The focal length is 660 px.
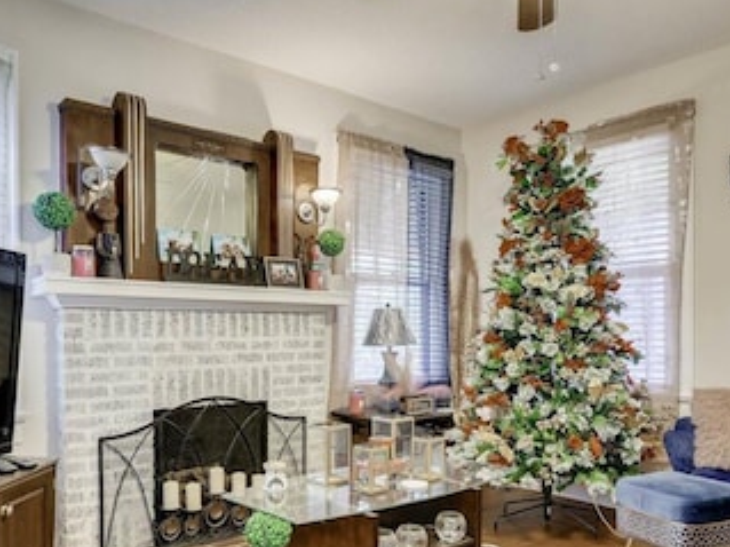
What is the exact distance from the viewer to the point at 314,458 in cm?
387

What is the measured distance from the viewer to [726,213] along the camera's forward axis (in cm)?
375

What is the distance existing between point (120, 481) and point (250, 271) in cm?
132

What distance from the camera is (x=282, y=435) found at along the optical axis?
375 centimetres

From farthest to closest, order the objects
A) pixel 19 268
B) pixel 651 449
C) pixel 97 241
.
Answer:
pixel 651 449 > pixel 97 241 > pixel 19 268

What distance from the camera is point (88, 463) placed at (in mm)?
3039

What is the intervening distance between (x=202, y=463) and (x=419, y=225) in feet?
7.56

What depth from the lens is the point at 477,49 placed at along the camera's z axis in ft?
12.6

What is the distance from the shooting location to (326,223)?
4.19 m

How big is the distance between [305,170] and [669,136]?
2.15 meters

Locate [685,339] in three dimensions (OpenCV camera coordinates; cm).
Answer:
(186, 40, 385)

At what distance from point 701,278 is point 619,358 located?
2.30 ft

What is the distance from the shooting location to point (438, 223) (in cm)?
492

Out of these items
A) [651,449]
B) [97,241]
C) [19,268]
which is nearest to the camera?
[19,268]

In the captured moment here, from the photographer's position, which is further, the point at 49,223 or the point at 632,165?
the point at 632,165

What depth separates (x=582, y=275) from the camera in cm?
363

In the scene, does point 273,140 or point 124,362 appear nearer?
point 124,362

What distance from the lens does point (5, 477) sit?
94.1 inches

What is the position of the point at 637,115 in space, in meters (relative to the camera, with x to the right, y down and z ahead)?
(1.64, -0.93, 4.16)

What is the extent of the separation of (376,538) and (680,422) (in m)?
2.09

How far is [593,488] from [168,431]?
2.24 metres

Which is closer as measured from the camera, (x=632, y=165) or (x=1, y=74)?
(x=1, y=74)

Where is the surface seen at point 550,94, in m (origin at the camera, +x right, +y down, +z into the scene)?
(1.22, -1.15, 4.57)
